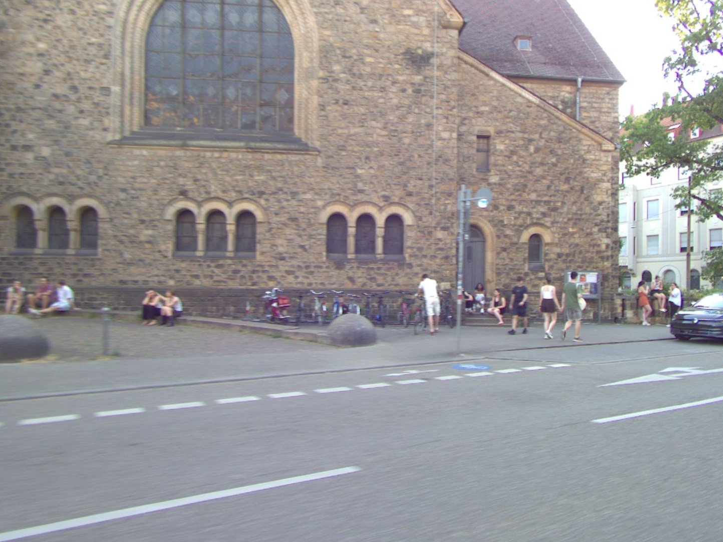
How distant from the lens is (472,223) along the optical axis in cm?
1943

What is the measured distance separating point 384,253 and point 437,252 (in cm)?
191

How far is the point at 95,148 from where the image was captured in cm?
1697

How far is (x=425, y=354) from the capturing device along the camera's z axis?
1043 centimetres

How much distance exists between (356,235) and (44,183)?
10665 millimetres

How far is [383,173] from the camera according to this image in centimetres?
1783

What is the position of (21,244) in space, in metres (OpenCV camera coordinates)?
(-11.62, -0.87, 16.98)

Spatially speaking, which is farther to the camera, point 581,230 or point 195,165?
point 581,230

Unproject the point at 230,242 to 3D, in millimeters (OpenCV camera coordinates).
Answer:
(-4605, -951, 17400)

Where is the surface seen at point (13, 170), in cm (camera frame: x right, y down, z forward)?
(-1165, -325, 1669)

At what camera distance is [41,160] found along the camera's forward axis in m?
16.7

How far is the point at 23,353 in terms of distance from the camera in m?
8.69

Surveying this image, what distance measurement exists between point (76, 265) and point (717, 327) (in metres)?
19.8

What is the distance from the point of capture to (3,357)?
8.46 meters

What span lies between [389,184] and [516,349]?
335 inches

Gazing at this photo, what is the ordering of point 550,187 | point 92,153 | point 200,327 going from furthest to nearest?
point 550,187
point 92,153
point 200,327

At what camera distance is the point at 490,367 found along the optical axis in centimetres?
881

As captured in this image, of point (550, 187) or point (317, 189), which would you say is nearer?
point (317, 189)

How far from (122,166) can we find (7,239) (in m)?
4.51

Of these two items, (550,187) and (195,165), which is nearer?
(195,165)

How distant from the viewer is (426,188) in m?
18.0

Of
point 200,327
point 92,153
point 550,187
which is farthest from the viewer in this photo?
point 550,187

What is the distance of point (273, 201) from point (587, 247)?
12338 millimetres
